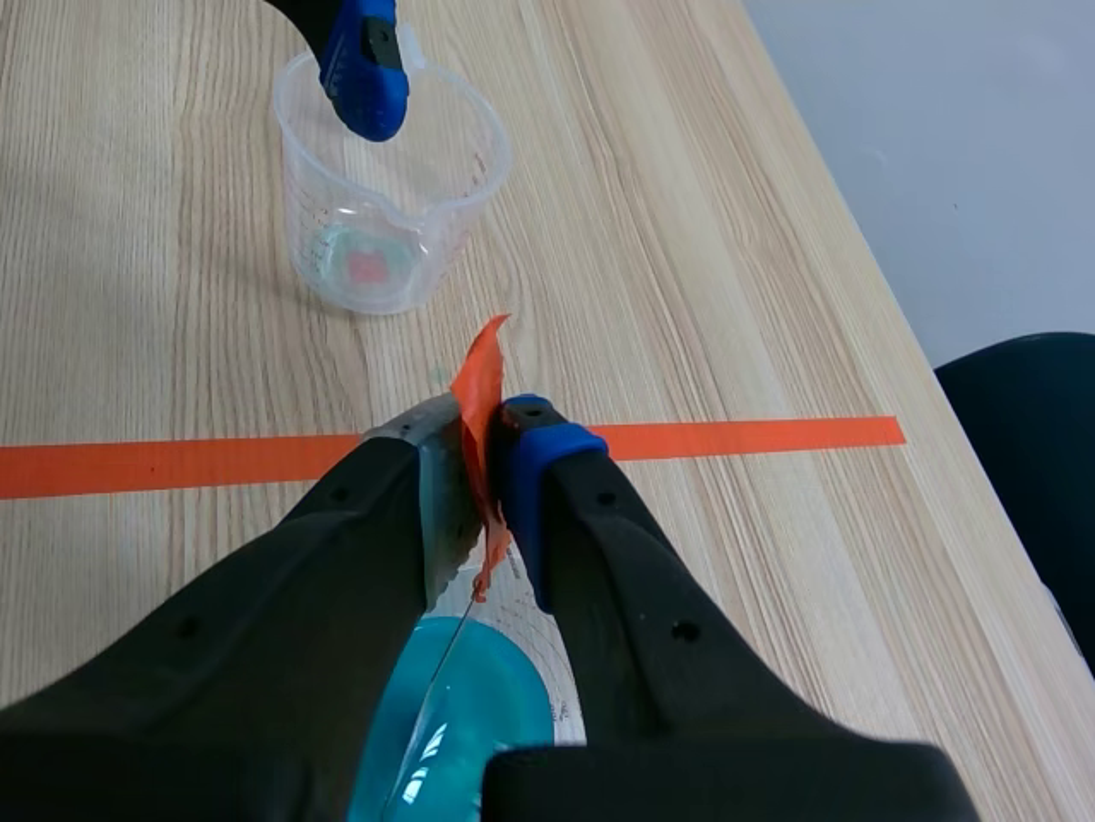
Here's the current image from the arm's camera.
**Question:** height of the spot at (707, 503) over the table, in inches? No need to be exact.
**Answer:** It's 0 inches up.

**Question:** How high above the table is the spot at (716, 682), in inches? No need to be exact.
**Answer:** Its height is 9 inches.

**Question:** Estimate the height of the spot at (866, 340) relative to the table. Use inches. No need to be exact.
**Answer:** Its height is 0 inches.

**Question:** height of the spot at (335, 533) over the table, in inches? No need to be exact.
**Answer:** It's 8 inches up.

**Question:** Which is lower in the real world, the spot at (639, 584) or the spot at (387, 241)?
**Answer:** It's the spot at (387, 241).

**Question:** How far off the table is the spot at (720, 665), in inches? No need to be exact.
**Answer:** Its height is 9 inches.

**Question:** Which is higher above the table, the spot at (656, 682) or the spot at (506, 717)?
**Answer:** It's the spot at (656, 682).

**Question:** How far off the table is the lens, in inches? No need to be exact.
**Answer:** It's 11 inches up.

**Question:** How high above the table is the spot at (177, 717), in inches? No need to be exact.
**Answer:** It's 8 inches up.

